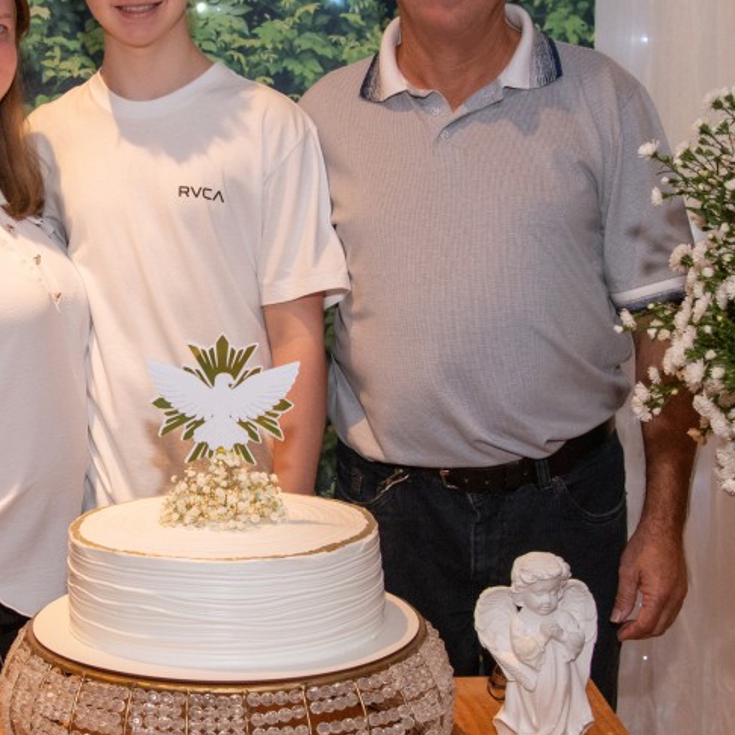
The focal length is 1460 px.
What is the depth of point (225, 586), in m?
1.562
